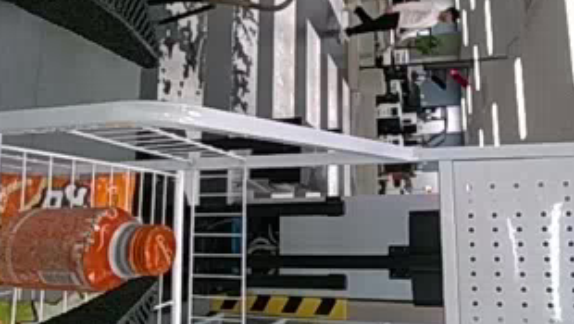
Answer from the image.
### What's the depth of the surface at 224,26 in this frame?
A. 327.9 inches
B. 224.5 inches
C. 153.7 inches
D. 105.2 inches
D

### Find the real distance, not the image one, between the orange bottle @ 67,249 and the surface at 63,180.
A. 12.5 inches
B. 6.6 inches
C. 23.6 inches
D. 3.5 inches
A

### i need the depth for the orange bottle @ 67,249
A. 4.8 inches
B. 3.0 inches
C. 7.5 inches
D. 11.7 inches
D

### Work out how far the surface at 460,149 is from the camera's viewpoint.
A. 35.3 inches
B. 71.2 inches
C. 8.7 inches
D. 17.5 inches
D

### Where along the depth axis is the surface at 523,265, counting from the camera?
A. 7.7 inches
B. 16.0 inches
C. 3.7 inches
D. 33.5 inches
B

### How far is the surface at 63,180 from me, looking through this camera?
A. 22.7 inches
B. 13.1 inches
A

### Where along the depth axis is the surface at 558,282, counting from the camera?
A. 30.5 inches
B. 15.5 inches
B

